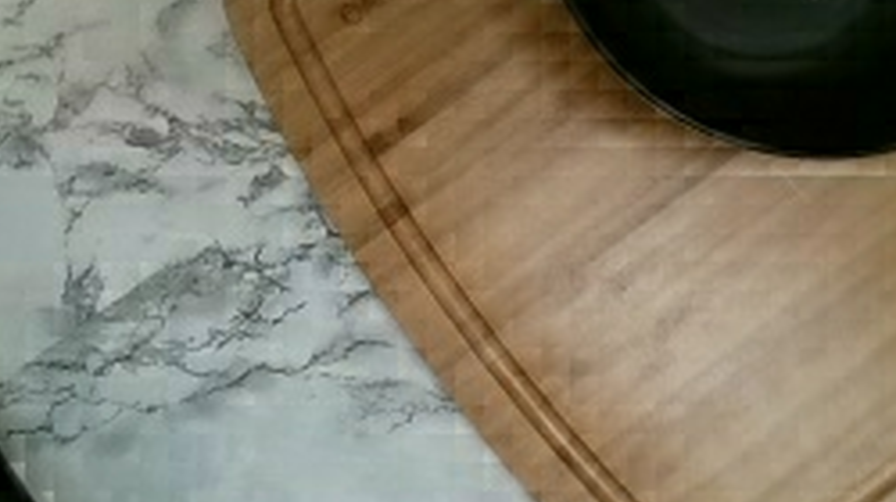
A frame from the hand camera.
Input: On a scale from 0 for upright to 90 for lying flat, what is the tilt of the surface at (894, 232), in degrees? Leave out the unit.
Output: 89
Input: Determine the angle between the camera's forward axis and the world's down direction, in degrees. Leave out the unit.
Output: 1
